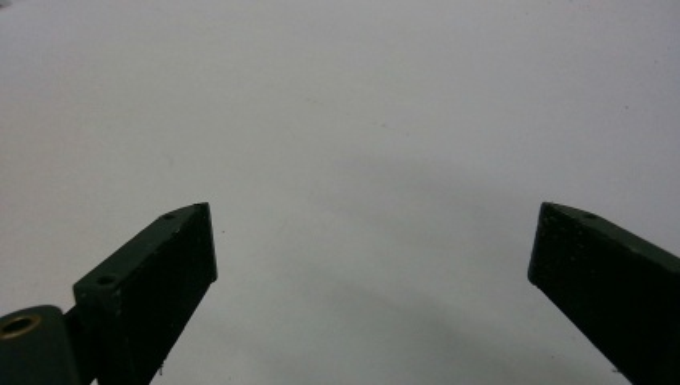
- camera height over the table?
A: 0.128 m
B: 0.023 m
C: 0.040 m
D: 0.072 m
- A
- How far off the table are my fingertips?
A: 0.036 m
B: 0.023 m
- A
